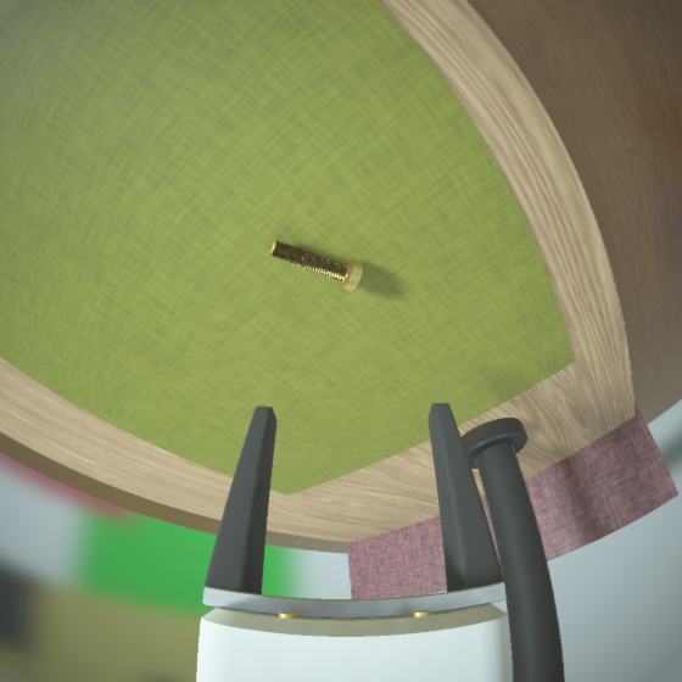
1. What's the z-distance of the bolt seen at (320, 264) from the camera?
A. 12 centimeters
B. 8 centimeters
C. 5 centimeters
D. 17 centimeters
D. 17 centimeters
2. what is the distance from camera to the point at (269, 193) minus the distance to the point at (195, 57)
A. 11 centimeters
B. 8 centimeters
C. 5 centimeters
D. 4 centimeters
C. 5 centimeters
3. Of the point at (462, 70) and the point at (478, 171), which is a longer way from the camera?
A. the point at (462, 70)
B. the point at (478, 171)
B. the point at (478, 171)
4. Which is the far one, the point at (234, 17) or the point at (266, 203)?
A. the point at (266, 203)
B. the point at (234, 17)
A. the point at (266, 203)
